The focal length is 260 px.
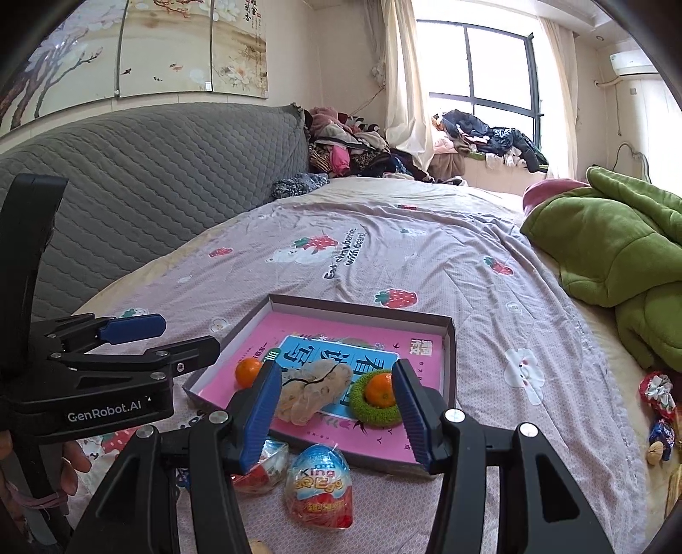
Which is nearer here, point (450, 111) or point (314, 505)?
point (314, 505)

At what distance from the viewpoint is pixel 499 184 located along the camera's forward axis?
7.051ft

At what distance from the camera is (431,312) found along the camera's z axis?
0.414 m

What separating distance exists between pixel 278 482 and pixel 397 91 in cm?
271.0

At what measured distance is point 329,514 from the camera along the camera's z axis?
147 mm

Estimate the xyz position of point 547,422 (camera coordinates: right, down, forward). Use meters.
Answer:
(0.242, 0.145, 0.205)

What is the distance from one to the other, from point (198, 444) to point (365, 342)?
0.314 metres

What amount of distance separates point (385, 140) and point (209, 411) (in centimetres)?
240.4

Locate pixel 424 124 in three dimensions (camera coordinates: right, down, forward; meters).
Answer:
(0.804, -1.622, 1.958)

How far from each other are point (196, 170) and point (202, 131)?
0.642 ft

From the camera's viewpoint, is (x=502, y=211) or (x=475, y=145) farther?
(x=475, y=145)

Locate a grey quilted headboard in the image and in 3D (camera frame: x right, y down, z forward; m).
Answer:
(162, 179), at (-0.623, -0.420, 0.702)

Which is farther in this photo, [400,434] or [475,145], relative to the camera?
[475,145]

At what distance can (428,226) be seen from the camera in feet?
2.340

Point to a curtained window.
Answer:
[482, 73]

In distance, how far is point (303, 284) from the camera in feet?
1.665

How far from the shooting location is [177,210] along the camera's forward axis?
0.788 metres

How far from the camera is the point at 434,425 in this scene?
0.242 ft

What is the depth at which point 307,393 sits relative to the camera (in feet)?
0.775
